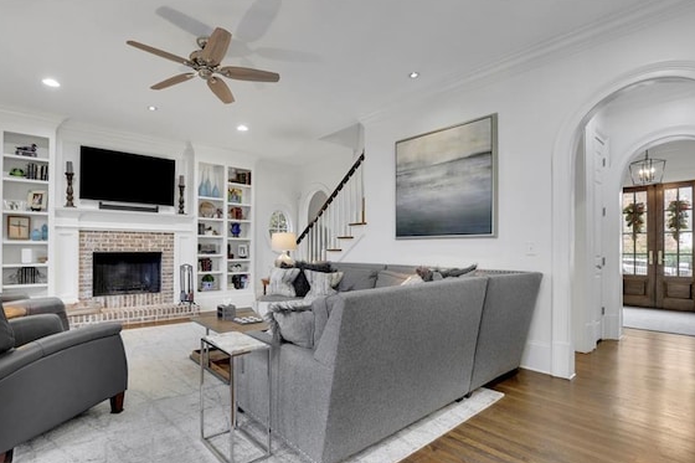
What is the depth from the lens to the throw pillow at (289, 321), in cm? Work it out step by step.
Edges: (265, 318), (314, 318)
True size parallel to the image plane ≈ 25.2 cm
Apparent size = 314 − 265 = 49 px
Focal length ≈ 360 px
Distance = focal length × true size / apparent size = 360 × 25.2 / 49 = 185.1 cm
